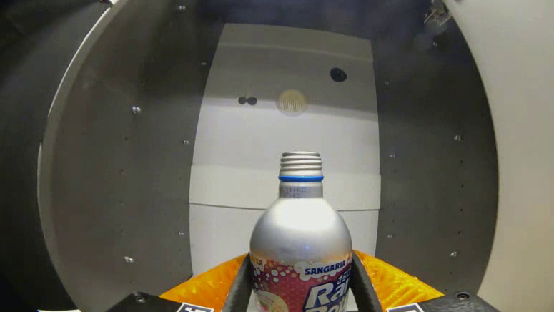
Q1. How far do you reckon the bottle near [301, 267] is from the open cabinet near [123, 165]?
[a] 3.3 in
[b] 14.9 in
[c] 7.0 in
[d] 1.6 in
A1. c

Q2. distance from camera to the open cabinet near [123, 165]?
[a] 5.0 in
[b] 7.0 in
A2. b

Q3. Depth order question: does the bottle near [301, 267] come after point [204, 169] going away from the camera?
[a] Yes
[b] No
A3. b

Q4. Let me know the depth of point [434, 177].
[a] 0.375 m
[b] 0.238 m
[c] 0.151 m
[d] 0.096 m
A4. b

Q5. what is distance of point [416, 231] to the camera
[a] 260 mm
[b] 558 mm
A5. a

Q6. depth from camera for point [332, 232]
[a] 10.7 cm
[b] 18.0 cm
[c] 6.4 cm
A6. a

